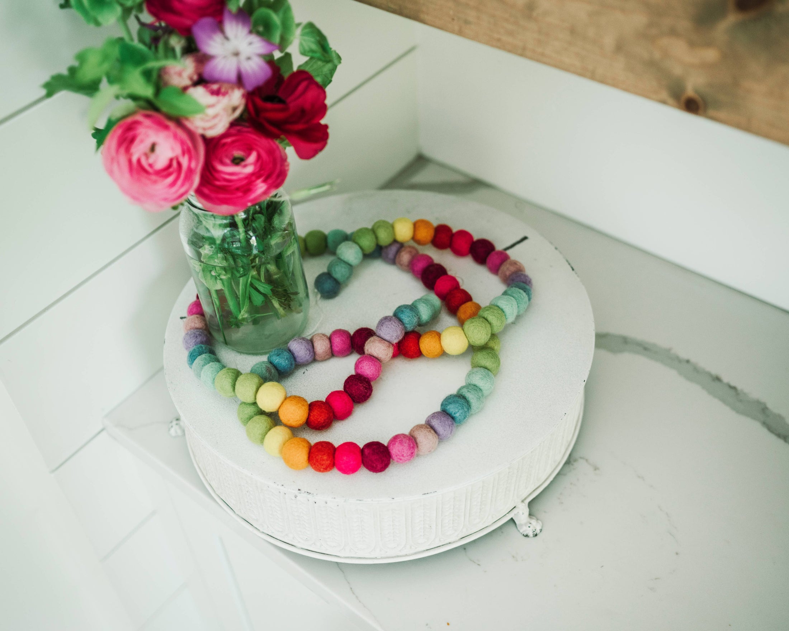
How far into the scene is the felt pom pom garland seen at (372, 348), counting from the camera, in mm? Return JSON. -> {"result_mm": 752}
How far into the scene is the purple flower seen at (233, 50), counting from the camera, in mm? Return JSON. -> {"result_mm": 576}
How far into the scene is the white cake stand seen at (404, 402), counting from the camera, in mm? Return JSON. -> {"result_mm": 740}
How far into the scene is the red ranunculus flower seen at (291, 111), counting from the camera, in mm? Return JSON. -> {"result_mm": 613}
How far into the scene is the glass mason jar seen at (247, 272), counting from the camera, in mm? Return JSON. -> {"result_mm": 714}
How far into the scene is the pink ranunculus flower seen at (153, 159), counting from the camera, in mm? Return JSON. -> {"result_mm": 569}
